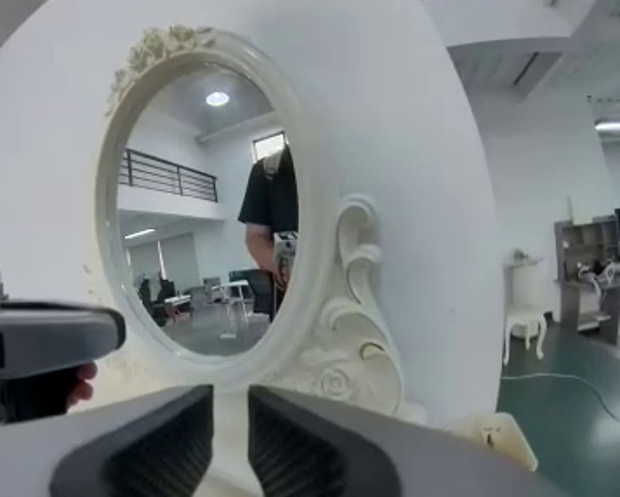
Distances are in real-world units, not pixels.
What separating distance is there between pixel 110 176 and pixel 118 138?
92 millimetres

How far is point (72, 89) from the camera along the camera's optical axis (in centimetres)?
51.5

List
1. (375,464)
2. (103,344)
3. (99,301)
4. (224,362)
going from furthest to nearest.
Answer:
(99,301), (224,362), (103,344), (375,464)

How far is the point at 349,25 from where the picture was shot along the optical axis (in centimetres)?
35.3

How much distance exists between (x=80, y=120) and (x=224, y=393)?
2.531 ft

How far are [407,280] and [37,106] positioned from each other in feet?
4.289

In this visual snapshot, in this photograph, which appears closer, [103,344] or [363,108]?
[103,344]

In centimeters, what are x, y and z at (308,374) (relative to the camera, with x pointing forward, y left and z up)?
(36.5, -0.3, -18.3)

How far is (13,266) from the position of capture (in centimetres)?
69.4

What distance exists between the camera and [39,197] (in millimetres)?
576

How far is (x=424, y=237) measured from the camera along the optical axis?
1.153 feet

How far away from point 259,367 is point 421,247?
0.948 feet

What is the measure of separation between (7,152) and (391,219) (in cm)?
162.8

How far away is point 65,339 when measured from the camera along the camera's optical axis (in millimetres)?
90

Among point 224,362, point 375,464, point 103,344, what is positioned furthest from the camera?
point 224,362

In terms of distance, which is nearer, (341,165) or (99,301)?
(341,165)

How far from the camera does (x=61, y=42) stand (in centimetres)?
55.3

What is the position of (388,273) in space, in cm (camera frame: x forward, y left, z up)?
(35.7, -10.5, -3.3)

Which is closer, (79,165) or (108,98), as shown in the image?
(108,98)

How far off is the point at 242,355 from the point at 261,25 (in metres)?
0.554

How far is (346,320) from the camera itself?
34.8 centimetres

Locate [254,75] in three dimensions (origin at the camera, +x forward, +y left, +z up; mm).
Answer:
(347, 71, 258)

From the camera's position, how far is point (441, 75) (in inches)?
13.48
